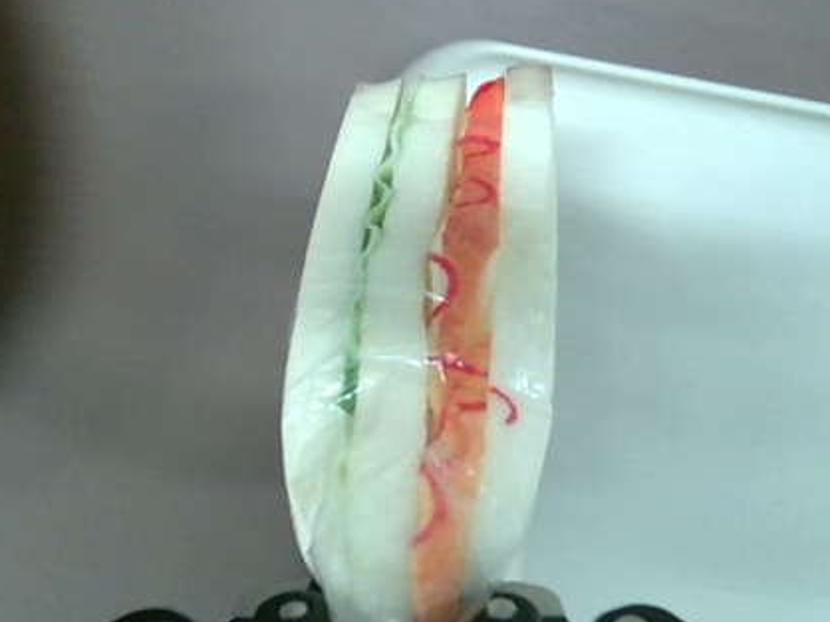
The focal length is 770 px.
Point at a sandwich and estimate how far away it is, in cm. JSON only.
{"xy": [425, 410], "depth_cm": 12.4}
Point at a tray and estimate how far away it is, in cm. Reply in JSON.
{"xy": [823, 410], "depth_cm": 28.0}
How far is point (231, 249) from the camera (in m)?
0.282
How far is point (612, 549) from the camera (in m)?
0.302
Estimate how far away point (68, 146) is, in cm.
27.5
